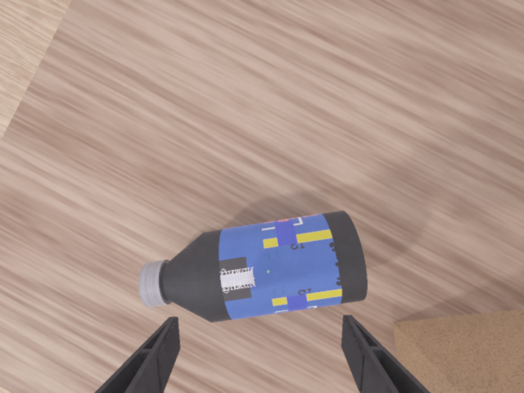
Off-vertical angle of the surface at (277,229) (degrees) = 29
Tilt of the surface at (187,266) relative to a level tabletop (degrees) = 43
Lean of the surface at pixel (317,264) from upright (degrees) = 82
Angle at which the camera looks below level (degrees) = 88
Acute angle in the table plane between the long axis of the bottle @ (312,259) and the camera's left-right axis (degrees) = 9
